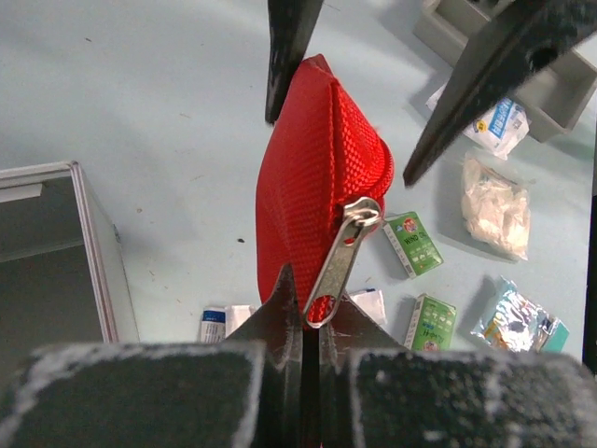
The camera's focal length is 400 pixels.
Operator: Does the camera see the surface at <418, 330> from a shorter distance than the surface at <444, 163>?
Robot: yes
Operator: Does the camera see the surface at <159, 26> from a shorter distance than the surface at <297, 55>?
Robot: no
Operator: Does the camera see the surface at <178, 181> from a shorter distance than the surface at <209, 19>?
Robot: yes
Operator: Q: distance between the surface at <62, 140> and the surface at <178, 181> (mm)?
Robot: 104 mm
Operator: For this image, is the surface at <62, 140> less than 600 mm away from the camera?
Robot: yes
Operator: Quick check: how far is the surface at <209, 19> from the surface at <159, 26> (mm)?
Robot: 53 mm
